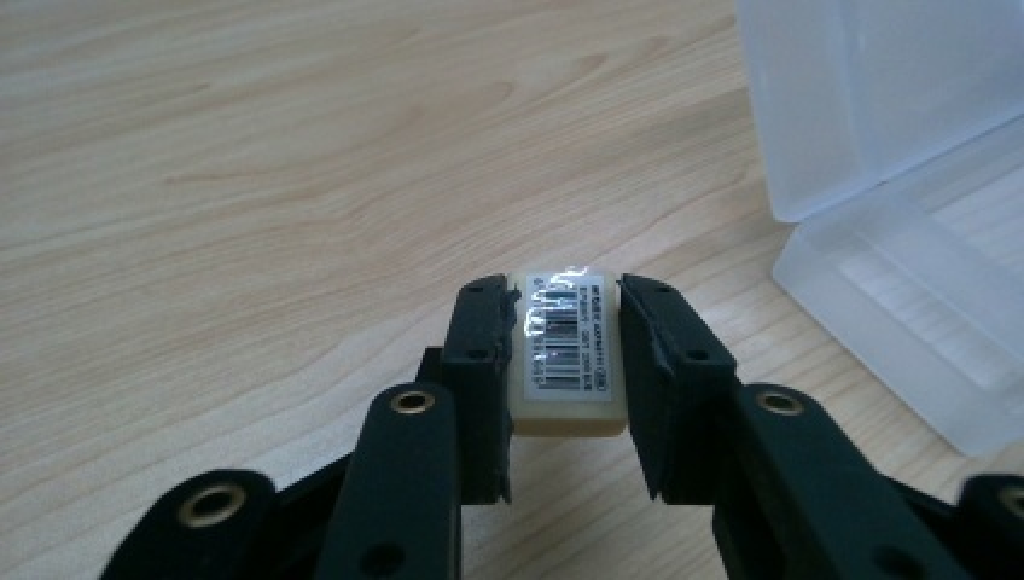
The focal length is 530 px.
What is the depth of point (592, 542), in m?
0.120
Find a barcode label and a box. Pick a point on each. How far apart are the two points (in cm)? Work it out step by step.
Barcode label: at (563, 325), depth ~ 9.2 cm
Box: at (887, 78), depth ~ 16.7 cm
Gap in the image plane ~ 13.4 cm
Depth gap = 16.7 - 9.2 = 7.5 cm
Total distance = sqrt(gap in the image plane**2 + depth gap**2) = sqrt(13.4**2 + 7.5**2) = 15.4 cm
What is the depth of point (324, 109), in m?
0.216
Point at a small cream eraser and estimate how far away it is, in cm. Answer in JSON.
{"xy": [566, 383], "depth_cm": 8.5}
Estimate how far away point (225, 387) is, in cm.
14.1
